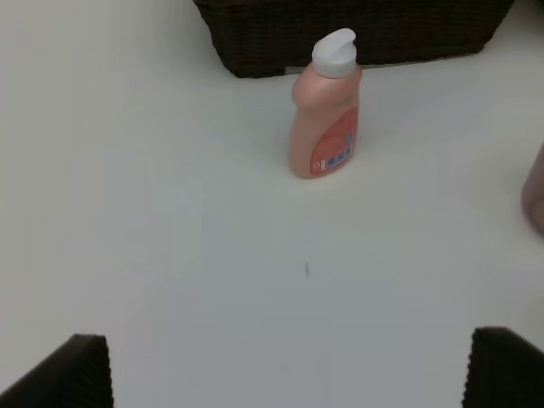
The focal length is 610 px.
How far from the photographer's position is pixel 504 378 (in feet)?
0.342

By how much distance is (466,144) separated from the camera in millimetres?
491

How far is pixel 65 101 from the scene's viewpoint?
52.1cm

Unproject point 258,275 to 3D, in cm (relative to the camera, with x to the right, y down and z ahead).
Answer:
(-0.9, 4.9, 41.7)

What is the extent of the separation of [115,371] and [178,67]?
28.4 centimetres

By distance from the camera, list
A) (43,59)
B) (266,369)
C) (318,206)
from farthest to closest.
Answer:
(43,59) → (318,206) → (266,369)

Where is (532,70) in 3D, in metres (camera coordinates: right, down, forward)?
(0.229, -0.118, 0.544)

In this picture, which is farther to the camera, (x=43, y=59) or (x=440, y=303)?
(x=43, y=59)

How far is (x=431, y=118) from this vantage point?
20.03 inches

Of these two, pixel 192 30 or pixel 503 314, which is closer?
pixel 503 314

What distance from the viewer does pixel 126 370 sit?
1.233 feet

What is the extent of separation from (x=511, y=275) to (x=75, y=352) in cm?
36.6

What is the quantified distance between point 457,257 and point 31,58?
0.404m

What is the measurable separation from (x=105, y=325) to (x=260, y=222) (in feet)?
0.419

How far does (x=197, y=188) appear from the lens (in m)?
0.464

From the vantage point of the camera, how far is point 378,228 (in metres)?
0.442

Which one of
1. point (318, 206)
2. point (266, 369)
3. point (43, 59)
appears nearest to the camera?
point (266, 369)

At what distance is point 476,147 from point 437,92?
67 mm

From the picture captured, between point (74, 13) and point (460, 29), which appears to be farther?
point (74, 13)

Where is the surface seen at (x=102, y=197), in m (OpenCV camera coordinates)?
(-0.126, -0.005, 0.458)

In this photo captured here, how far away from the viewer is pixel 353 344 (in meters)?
0.387

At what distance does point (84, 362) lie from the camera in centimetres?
10.8

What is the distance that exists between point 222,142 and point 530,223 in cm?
23.8
